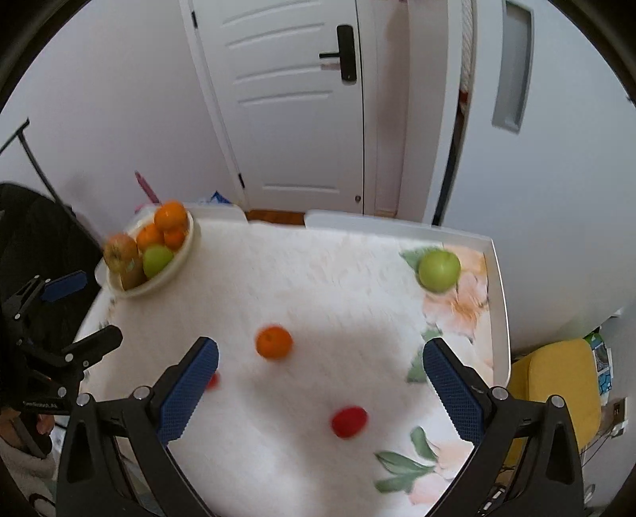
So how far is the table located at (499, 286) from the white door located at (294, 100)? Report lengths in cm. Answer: Just about 110 cm.
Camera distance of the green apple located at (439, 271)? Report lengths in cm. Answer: I'd say 25 cm.
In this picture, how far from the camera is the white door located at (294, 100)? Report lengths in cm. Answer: Its depth is about 91 cm.
